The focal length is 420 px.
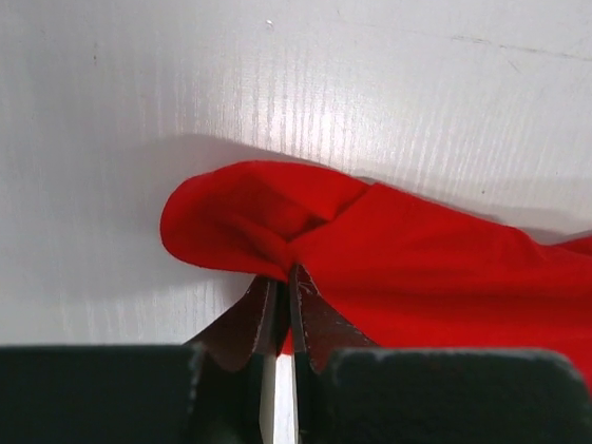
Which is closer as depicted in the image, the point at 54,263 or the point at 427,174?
the point at 54,263

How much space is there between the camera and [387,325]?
0.171 meters

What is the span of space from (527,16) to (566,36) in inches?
0.78

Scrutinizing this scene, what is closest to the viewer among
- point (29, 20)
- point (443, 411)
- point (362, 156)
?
point (443, 411)

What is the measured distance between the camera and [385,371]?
0.108 ft

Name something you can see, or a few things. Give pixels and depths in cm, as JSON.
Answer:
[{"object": "red cloth", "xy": [298, 225], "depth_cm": 14.7}]

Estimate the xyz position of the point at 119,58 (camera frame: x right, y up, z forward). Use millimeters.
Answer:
(-50, 46, 115)

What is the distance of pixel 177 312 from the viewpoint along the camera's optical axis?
150 mm

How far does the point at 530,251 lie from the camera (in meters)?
0.184

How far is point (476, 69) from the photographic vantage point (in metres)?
0.152

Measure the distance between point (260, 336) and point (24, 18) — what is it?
100 millimetres

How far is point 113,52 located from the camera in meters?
0.114

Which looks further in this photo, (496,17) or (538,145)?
(538,145)

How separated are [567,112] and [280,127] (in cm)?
12.3

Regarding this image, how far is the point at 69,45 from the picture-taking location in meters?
0.110

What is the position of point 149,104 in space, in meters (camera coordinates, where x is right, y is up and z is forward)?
(-0.044, 0.034, 0.122)

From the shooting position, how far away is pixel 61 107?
0.115 metres

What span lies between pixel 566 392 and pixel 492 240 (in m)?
0.156
